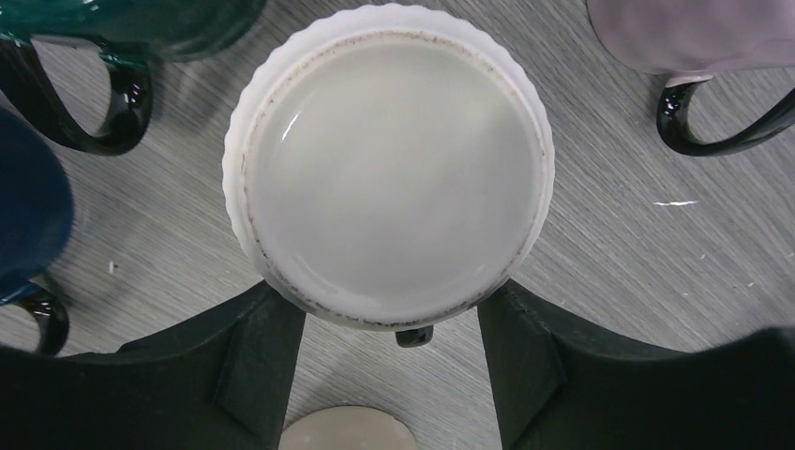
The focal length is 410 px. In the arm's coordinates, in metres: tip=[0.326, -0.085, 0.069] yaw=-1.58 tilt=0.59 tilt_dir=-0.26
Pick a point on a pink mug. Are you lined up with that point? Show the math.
Pink mug: pixel (688, 39)
Where the gripper would land: (374, 230)
Offset right in the picture: about 0.108 m
Offset up in the picture: about 0.083 m
Picture right, in the arm's axes = (cos(yaw), sin(yaw)) = (cos(-1.58), sin(-1.58)) = (-0.009, -1.000)
Picture up, in the arm's axes = (-sin(yaw), cos(yaw)) = (1.000, -0.009)
Move = offset right * picture right + offset up * picture up = 0.108 * (-0.009, -1.000) + 0.083 * (1.000, -0.009) = (0.082, -0.109) m
New position = tip + move = (0.326, -0.085) + (0.082, -0.109) = (0.408, -0.194) m
Length of the move = sqrt(0.082^2 + (-0.109)^2) = 0.136 m
Lined up (within 0.02 m)? 0.136 >= 0.02, so no
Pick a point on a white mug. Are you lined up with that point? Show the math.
White mug: pixel (384, 243)
Where the gripper would land: (374, 230)
Offset right in the picture: about -0.007 m, after correcting for the viewing angle (in raw pixels, the point is right of the landing spot)
Offset up in the picture: about 0.028 m, after correcting for the viewing angle (in raw pixels, the point is below the landing spot)
Picture right, in the arm's axes = (cos(yaw), sin(yaw)) = (cos(-1.58), sin(-1.58)) = (-0.009, -1.000)
Picture up, in the arm's axes = (-sin(yaw), cos(yaw)) = (1.000, -0.009)
Move = offset right * picture right + offset up * picture up = -0.007 * (-0.009, -1.000) + 0.028 * (1.000, -0.009) = (0.028, 0.007) m
New position = tip + move = (0.326, -0.085) + (0.028, 0.007) = (0.354, -0.078) m
Length of the move = sqrt(0.028^2 + 0.007^2) = 0.029 m
Lined up (within 0.02 m)? 0.029 >= 0.02, so no
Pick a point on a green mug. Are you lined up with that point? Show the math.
Green mug: pixel (139, 32)
Where the gripper would land: (374, 230)
Offset right in the picture: about -0.069 m
Offset up in the picture: about 0.080 m
Picture right, in the arm's axes = (cos(yaw), sin(yaw)) = (cos(-1.58), sin(-1.58)) = (-0.009, -1.000)
Picture up, in the arm's axes = (-sin(yaw), cos(yaw)) = (1.000, -0.009)
Move = offset right * picture right + offset up * picture up = -0.069 * (-0.009, -1.000) + 0.080 * (1.000, -0.009) = (0.081, 0.068) m
New position = tip + move = (0.326, -0.085) + (0.081, 0.068) = (0.407, -0.017) m
Length of the move = sqrt(0.081^2 + 0.068^2) = 0.106 m
Lined up (within 0.02 m)? 0.106 >= 0.02, so no
